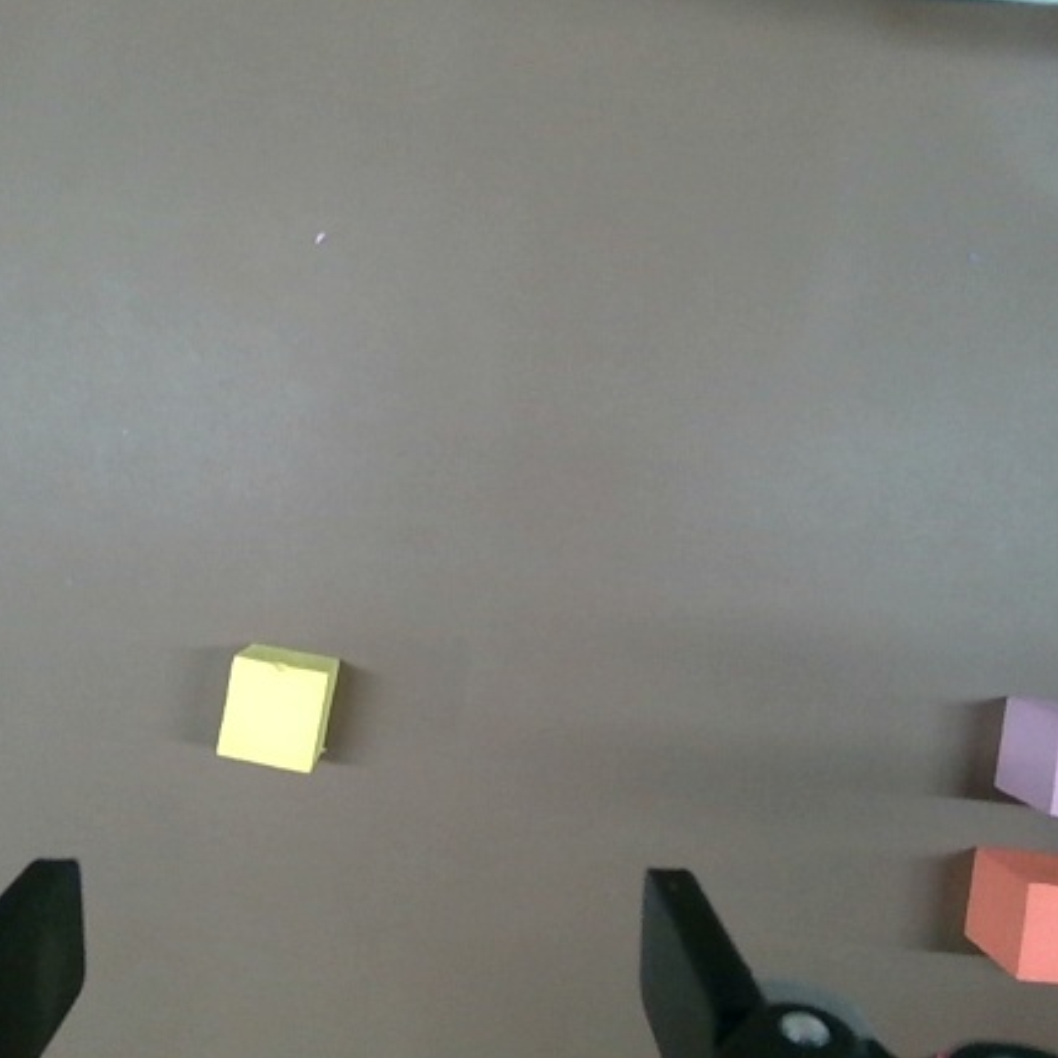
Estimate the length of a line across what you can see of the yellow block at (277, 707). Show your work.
Real span ≈ 6.2 cm
Opposite edges: (228, 697), (327, 717)
Span in pixels = √((327 − 228)² + (717 − 697)²) = 101 px
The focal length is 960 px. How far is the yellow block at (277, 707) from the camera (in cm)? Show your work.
Distance from the camera = focal length × real span / span in pixels = 960 × 6.2 / 101 = 58.9 cm
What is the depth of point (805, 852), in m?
0.639
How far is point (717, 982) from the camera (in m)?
0.117
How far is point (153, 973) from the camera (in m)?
0.652
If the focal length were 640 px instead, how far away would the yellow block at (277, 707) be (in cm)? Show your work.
Distance from the camera = focal length × real span / span in pixels = 640 × 6.2 / 101 = 39.3 cm
